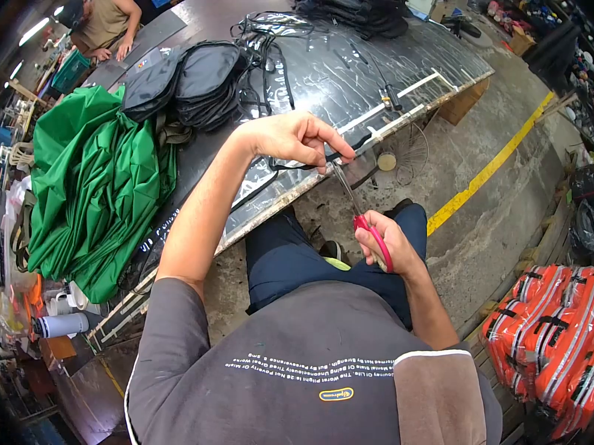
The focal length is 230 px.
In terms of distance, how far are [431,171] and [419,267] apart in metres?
1.173

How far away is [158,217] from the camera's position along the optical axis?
0.558 meters

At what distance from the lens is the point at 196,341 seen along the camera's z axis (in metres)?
0.244

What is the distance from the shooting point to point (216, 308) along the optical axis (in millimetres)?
1280

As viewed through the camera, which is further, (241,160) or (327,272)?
(327,272)

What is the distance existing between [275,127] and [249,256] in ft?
1.355

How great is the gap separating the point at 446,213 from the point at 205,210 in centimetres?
135.0

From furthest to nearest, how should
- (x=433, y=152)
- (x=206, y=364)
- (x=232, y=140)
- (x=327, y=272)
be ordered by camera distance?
1. (x=433, y=152)
2. (x=327, y=272)
3. (x=232, y=140)
4. (x=206, y=364)

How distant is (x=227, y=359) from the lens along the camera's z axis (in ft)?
0.752

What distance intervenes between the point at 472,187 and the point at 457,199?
0.199 metres

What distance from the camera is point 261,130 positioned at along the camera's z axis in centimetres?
29.1

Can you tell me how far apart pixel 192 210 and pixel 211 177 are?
5.5 centimetres

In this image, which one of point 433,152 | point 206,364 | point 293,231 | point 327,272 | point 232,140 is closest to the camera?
point 206,364

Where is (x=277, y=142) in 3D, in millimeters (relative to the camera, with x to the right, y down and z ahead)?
(-27, -107, 291)

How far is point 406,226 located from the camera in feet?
2.037

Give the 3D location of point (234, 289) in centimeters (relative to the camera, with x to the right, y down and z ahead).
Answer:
(-36.9, 39.2, 127.2)

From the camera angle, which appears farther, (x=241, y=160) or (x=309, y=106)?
(x=309, y=106)

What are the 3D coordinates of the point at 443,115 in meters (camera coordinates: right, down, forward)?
(1.069, -0.802, 1.291)

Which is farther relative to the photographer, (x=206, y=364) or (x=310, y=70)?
(x=310, y=70)

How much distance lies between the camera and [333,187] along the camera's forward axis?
1269 millimetres

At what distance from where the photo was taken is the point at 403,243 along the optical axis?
342mm

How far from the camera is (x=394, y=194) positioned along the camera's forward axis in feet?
4.058

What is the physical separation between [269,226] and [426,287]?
16.76 inches
